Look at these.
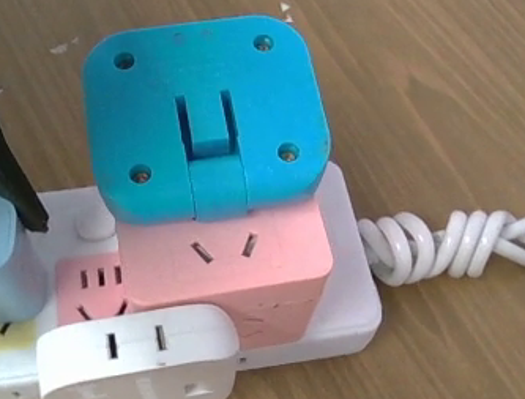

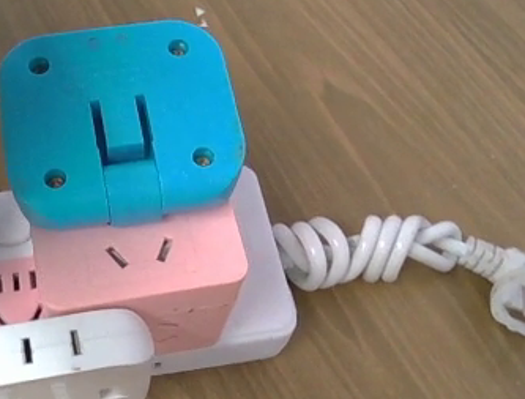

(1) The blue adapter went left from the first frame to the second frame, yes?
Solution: Yes.
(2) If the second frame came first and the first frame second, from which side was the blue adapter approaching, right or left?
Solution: Left.
